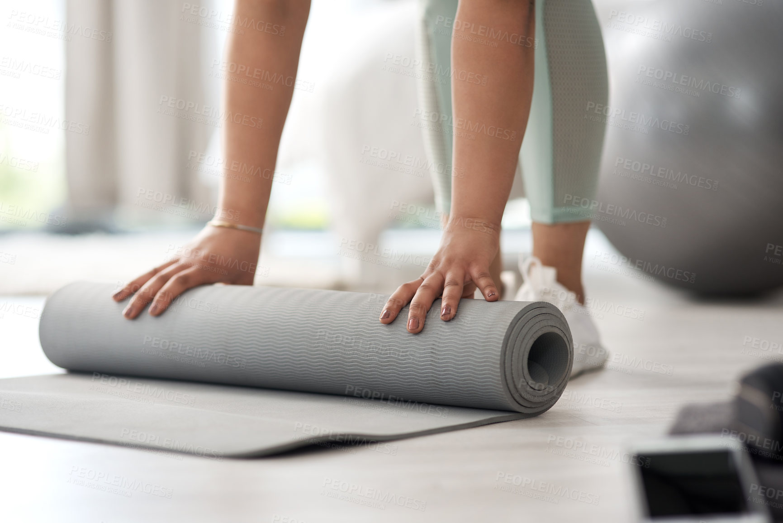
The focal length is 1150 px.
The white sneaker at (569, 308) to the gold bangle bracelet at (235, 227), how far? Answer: Approx. 1.3 feet
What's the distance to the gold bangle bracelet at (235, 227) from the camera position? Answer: Approx. 4.3 feet
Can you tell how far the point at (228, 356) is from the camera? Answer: Approx. 3.8 feet
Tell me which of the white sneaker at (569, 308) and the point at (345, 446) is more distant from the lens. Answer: The white sneaker at (569, 308)
